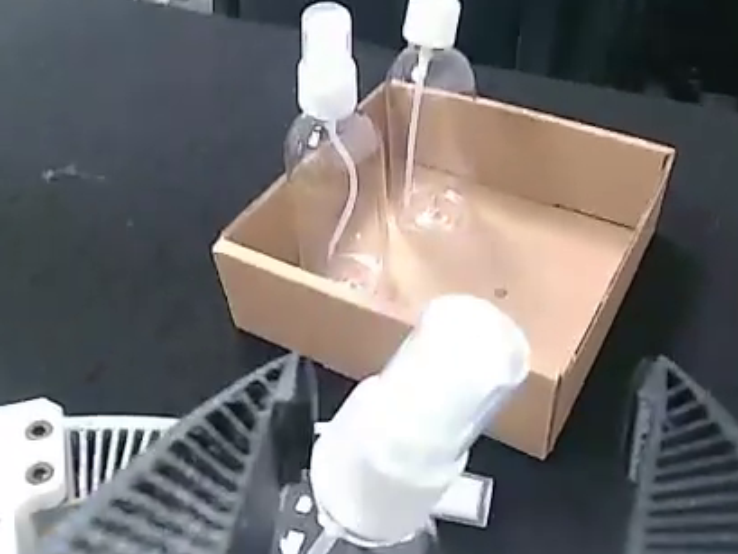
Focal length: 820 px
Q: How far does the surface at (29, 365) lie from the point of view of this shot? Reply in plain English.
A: It's about 35.6 cm away.
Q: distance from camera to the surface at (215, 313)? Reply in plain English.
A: The surface at (215, 313) sits about 37.0 cm away.
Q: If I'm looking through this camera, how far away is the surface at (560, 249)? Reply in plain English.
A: Depth: 38.3 cm.
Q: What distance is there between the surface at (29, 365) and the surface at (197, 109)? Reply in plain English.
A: ~18.5 cm
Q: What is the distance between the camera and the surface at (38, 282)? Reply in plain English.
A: That's 38.8 cm.
